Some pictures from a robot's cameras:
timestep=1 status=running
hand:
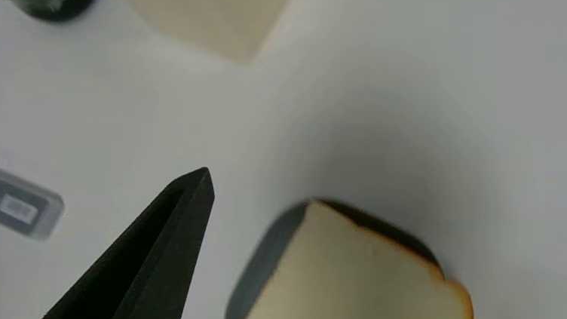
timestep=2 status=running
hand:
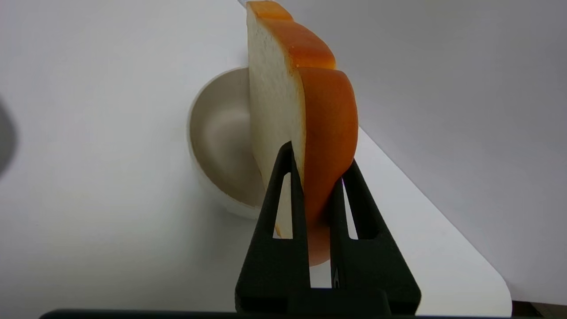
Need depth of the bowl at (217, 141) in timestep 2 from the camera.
24.8 cm
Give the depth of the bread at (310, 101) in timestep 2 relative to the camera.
9.8 cm
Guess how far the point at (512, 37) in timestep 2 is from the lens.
18.2 cm
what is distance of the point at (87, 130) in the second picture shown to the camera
22.6 cm
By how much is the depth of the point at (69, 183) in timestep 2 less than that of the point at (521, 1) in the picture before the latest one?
18.0 cm
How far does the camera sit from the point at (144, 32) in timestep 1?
48.2 cm
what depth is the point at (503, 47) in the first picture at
37.8 cm
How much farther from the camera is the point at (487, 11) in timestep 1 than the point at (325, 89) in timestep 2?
29.3 cm
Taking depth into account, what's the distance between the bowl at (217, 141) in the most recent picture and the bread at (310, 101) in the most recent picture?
16.4 cm
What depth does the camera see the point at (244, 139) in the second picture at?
26.1 cm
